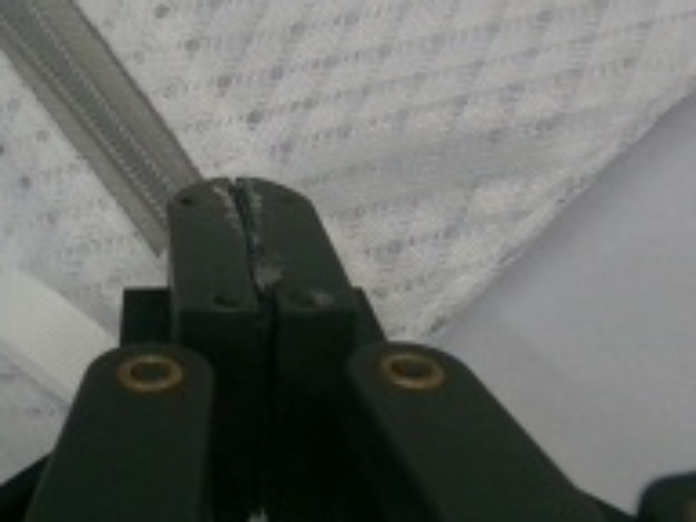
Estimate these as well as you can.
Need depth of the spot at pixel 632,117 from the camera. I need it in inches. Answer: 4.8
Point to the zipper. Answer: 56,23
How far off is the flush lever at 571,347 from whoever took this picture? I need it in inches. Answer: not in frame
